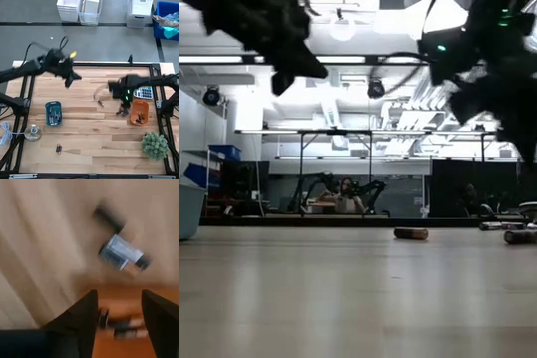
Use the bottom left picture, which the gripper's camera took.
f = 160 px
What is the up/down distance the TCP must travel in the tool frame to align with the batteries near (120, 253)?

Jog 0.3 in up.

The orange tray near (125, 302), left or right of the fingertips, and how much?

Around 0.4 in right.

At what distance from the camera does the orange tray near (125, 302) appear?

Around 7.7 in.

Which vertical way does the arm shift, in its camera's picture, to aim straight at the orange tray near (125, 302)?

That's a move down.

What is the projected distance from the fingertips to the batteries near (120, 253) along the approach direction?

3.3 in.

